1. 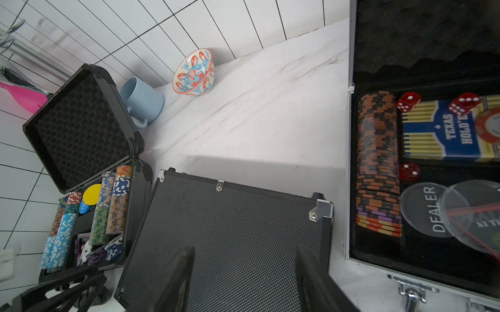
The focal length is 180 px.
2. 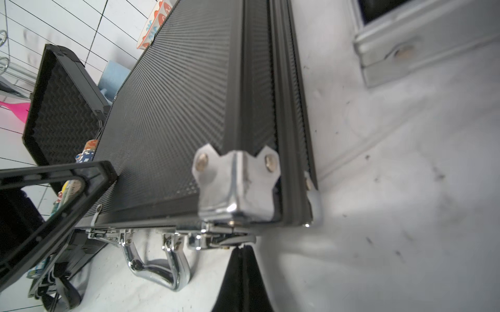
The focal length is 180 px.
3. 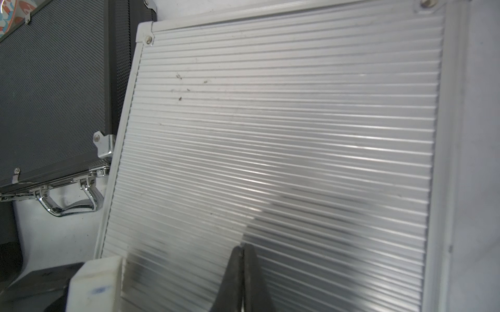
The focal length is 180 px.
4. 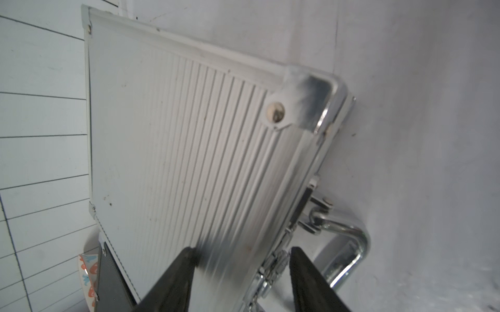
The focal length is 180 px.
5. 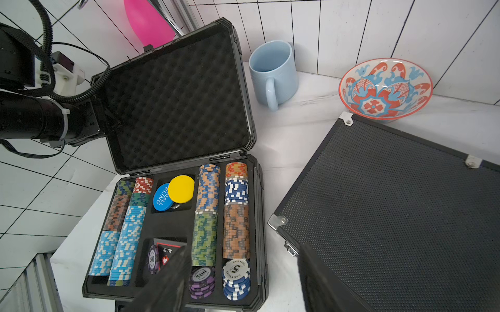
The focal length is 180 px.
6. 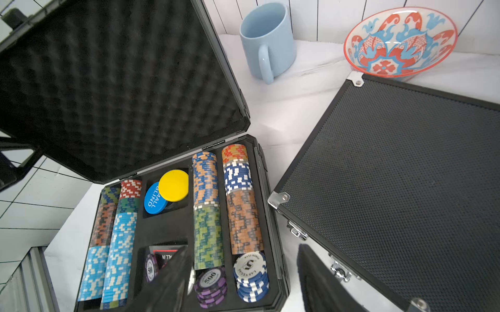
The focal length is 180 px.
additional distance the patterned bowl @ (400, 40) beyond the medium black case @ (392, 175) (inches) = 3.3
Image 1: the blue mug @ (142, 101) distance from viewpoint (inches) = 18.8
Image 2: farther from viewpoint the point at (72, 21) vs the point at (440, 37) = point at (72, 21)
